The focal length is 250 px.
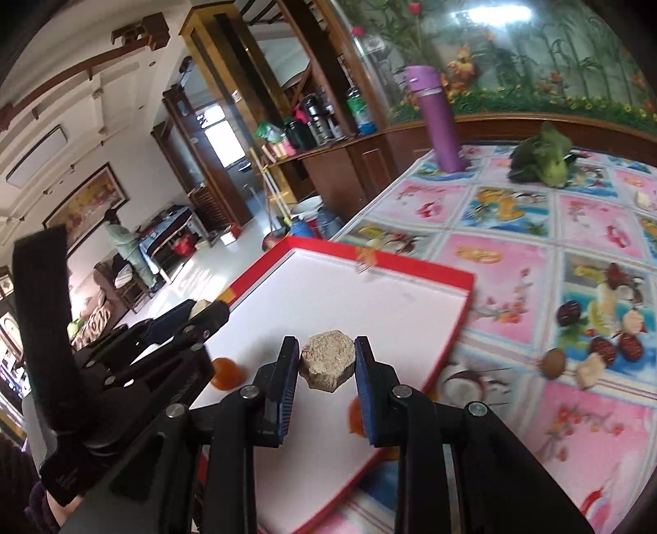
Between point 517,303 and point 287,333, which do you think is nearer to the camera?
point 517,303

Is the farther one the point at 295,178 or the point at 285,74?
the point at 285,74

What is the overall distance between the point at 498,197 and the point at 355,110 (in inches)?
48.83

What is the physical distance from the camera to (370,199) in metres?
1.516

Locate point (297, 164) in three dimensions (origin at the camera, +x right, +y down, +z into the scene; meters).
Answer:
(-0.236, -0.967, 2.011)

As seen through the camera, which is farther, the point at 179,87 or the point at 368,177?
the point at 179,87

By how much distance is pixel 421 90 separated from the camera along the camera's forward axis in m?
0.336

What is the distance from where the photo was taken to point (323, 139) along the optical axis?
5.161 feet

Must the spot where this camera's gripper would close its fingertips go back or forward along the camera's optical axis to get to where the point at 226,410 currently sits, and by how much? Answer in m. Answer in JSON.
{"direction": "back", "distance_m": 0.062}

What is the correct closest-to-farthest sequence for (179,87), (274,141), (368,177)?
(368,177), (274,141), (179,87)

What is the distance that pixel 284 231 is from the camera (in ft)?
7.730

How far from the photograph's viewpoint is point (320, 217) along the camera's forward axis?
5.436ft

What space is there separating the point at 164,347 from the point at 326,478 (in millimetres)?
131

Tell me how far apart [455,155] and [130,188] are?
5057mm

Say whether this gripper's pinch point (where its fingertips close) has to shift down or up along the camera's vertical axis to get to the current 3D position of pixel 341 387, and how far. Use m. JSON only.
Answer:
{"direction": "down", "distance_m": 0.049}

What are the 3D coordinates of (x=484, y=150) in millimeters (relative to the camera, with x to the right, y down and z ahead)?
(366, -294, 443)

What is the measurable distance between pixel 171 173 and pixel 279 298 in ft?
16.622

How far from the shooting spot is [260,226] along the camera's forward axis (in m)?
3.158

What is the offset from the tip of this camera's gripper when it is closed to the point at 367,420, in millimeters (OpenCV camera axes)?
(13, 10, -56)

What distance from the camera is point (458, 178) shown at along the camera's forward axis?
1.282ft

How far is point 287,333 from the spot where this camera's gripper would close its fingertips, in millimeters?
130

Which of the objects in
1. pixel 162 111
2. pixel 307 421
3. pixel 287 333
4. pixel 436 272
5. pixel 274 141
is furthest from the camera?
pixel 162 111

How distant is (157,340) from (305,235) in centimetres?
161.5

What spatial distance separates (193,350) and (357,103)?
1.489 meters

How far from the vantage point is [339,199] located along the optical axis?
1.674m

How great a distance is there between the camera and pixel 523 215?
245mm

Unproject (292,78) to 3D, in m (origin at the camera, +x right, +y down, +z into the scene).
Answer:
(-0.714, -4.325, 4.200)
